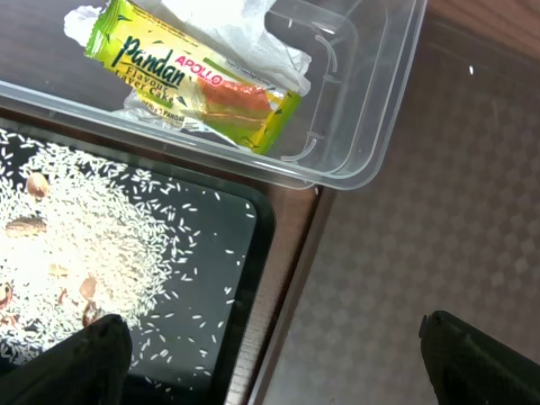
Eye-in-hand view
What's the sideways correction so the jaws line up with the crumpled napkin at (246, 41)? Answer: Close to 1.8 cm left.
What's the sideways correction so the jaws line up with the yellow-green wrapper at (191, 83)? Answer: Close to 5.5 cm left.
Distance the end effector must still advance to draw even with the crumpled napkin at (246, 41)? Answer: 20.6 cm forward.
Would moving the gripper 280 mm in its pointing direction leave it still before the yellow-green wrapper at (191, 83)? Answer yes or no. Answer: No.
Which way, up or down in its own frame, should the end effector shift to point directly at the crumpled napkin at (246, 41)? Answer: You'd move up.
